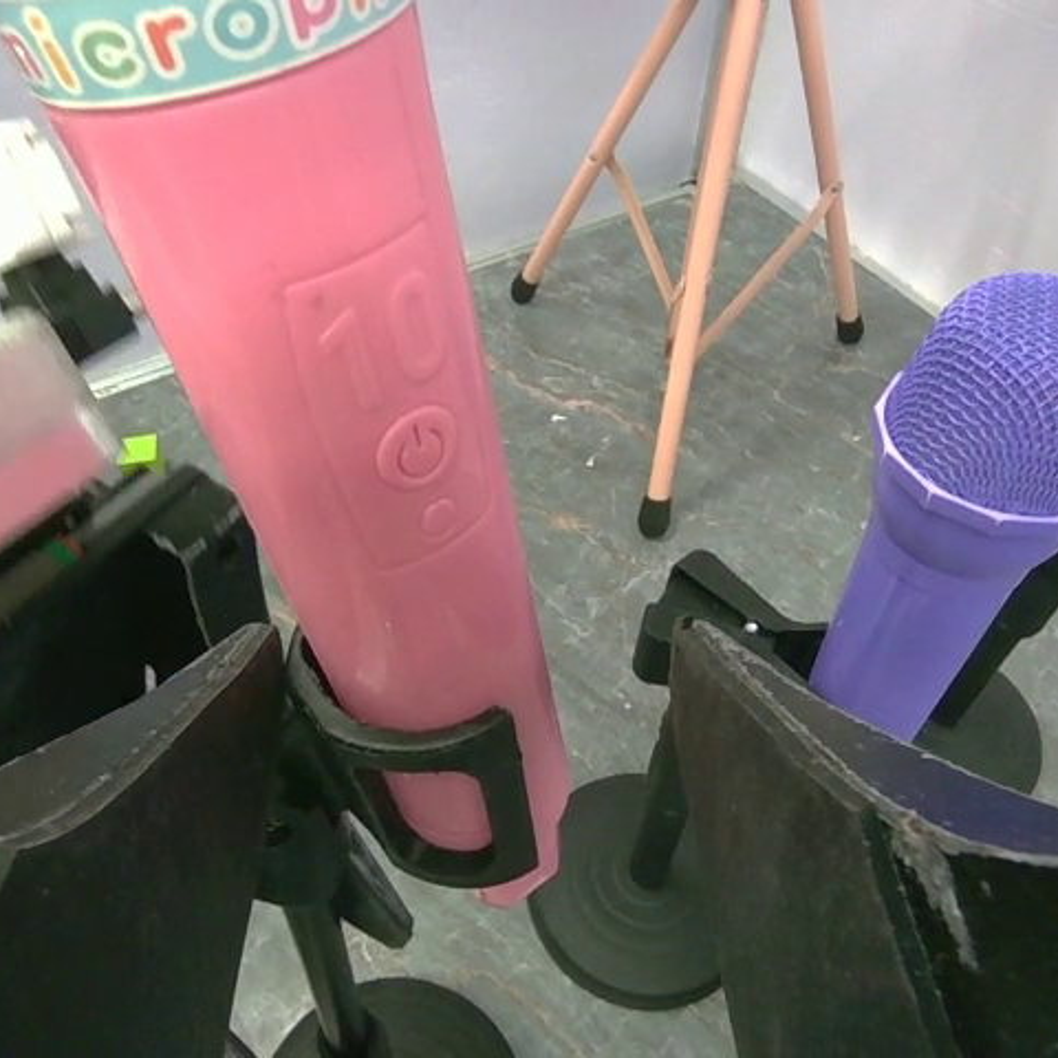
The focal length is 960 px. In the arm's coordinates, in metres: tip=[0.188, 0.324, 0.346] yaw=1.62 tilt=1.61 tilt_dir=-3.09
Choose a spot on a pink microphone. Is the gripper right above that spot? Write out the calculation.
Pink microphone: at (241, 109)
Spot straight below the gripper: (476, 639)
Gap right in the picture ≈ -0.019 m
Gap up in the picture ≈ -0.011 m, ignoring height (the point only appears above the landing spot because of the viewpoint)
Picture right, in the arm's axes = (cos(yaw), sin(yaw)) = (cos(1.62), sin(1.62)) = (-0.049, 0.999)
Picture up, in the arm's axes = (-sin(yaw), cos(yaw)) = (-0.999, -0.049)
Move = gap right × picture right + gap up × picture up = -0.019 × (-0.049, 0.999) + (-0.011) × (-0.999, -0.049) = (0.012, -0.018) m
Target = tip + move = (0.188, 0.324) + (0.012, -0.018) = (0.200, 0.306) m
Distance to move = √(0.012² + (-0.018)²) = 0.022 m
Lined up (within 0.02 m)? 0.022 ≥ 0.02, so no
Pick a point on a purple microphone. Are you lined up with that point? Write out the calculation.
Purple microphone: at (1015, 408)
Spot straight below the gripper: (476, 639)
Gap right in the picture ≈ 0.099 m
Gap up in the picture ≈ 0.047 m
Picture right, in the arm's axes = (cos(yaw), sin(yaw)) = (cos(1.62), sin(1.62)) = (-0.049, 0.999)
Picture up, in the arm's axes = (-sin(yaw), cos(yaw)) = (-0.999, -0.049)
Move = gap right × picture right + gap up × picture up = 0.099 × (-0.049, 0.999) + 0.047 × (-0.999, -0.049) = (-0.052, 0.097) m
Target = tip + move = (0.188, 0.324) + (-0.052, 0.097) = (0.136, 0.421) m
Distance to move = √((-0.052)² + 0.097²) = 0.110 m
Lined up (within 0.02 m)? 0.110 ≥ 0.02, so no
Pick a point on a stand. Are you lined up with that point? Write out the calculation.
Stand: at (688, 336)
Spot straight below the gripper: (476, 639)
Gap right in the picture ≈ 0.115 m
Gap up in the picture ≈ 0.350 m
Picture right, in the arm's axes = (cos(yaw), sin(yaw)) = (cos(1.62), sin(1.62)) = (-0.049, 0.999)
Picture up, in the arm's axes = (-sin(yaw), cos(yaw)) = (-0.999, -0.049)
Move = gap right × picture right + gap up × picture up = 0.115 × (-0.049, 0.999) + 0.350 × (-0.999, -0.049) = (-0.355, 0.098) m
Target = tip + move = (0.188, 0.324) + (-0.355, 0.098) = (-0.167, 0.422) m
Distance to move = √((-0.355)² + 0.098²) = 0.368 m
Lined up (within 0.02 m)? 0.368 ≥ 0.02, so no
